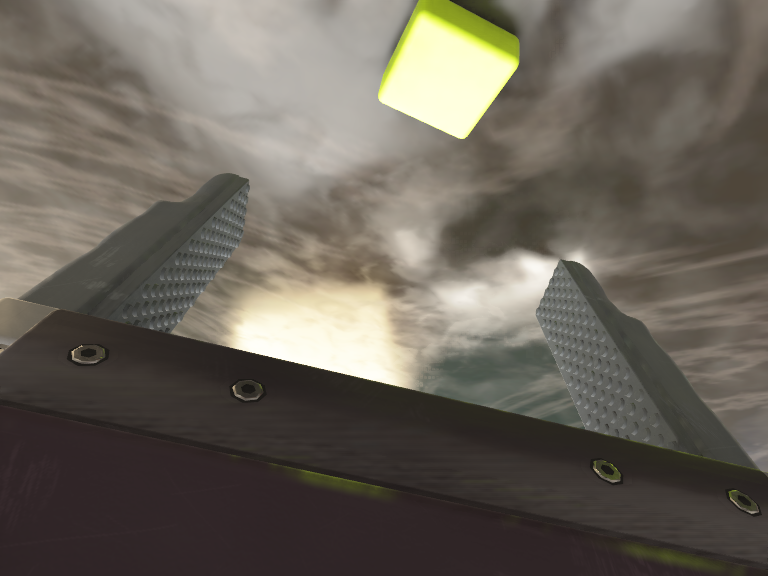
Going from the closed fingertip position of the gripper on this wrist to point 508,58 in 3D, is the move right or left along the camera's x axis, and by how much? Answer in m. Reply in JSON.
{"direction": "right", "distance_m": 0.038}

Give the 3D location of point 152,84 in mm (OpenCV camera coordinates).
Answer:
(-104, -91, 233)

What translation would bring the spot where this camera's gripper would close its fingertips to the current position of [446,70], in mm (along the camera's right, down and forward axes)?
(17, -64, 1)

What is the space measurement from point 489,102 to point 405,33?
39mm

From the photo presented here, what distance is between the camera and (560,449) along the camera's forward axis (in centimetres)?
7.4

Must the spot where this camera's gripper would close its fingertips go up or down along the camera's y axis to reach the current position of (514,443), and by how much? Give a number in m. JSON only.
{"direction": "down", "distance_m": 0.035}

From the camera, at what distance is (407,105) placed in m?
0.200

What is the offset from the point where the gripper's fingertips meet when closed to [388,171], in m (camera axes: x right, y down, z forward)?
(-0.003, -0.044, 0.069)

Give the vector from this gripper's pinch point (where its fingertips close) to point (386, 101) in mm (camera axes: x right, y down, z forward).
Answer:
(-5, -59, 15)

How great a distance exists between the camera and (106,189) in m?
0.298

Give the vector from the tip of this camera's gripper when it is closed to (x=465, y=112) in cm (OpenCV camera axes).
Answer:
(2.6, -5.4, 1.4)

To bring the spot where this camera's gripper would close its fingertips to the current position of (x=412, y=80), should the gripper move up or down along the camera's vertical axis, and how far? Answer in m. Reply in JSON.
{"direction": "up", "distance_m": 0.063}

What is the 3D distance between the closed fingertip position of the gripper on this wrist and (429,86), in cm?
6.3

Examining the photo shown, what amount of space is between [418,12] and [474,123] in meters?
0.047

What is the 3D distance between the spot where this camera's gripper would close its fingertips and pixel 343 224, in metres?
0.113

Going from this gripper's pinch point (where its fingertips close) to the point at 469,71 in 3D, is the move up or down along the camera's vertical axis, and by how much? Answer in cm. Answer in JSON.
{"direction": "up", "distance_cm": 6.4}

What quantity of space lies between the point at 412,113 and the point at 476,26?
3.8 centimetres

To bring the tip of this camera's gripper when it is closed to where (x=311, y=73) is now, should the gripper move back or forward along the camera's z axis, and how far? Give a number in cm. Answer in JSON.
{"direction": "forward", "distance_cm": 3.1}

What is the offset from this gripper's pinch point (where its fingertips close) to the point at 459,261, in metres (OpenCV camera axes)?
(0.039, -0.002, 0.118)

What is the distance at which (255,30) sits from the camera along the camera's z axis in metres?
0.204
